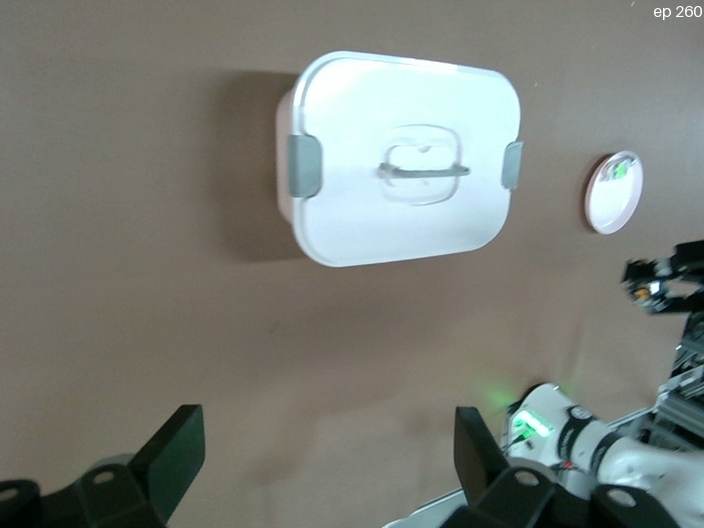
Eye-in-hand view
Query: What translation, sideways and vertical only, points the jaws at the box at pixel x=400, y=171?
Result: Right by 0.064 m and up by 0.148 m
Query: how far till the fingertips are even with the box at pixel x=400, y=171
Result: 0.357 m
